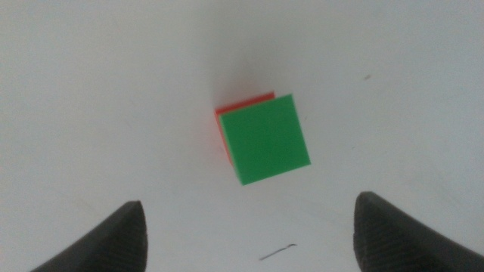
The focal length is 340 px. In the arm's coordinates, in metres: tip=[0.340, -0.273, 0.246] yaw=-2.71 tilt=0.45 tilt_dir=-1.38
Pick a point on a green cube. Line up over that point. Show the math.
Green cube: pixel (265, 139)
Where the gripper would land: (225, 180)
Error right in the picture ≈ 0.023 m
Error up in the picture ≈ 0.032 m
Picture right, in the arm's axes = (cos(yaw), sin(yaw)) = (cos(-2.71), sin(-2.71)) = (-0.908, -0.418)
Picture up, in the arm's axes = (-sin(yaw), cos(yaw)) = (0.418, -0.908)
Move = error right × picture right + error up × picture up = 0.023 × (-0.908, -0.418) + 0.032 × (0.418, -0.908) = (-0.008, -0.039) m
New position = tip + move = (0.340, -0.273) + (-0.008, -0.039) = (0.332, -0.312) m
Distance to move = √((-0.008)² + (-0.039)²) = 0.040 m
Lined up before moving (within 0.02 m)? 0.040 ≥ 0.02, so no
